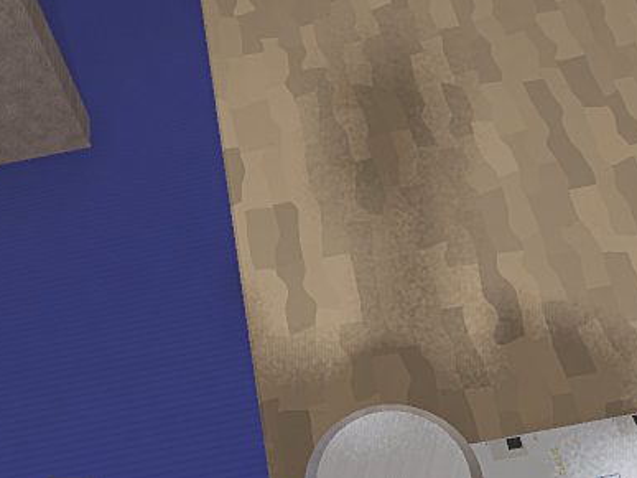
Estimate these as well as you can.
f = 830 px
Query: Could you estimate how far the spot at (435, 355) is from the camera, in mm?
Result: Around 411 mm.
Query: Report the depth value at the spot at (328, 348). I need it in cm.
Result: Around 41.8 cm.
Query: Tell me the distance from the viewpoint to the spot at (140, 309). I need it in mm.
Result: Its depth is about 1422 mm.
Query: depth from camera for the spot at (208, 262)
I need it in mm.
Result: Approximately 1467 mm.
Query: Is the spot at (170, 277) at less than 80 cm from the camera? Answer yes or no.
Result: no
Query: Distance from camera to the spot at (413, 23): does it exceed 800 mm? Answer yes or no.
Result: no
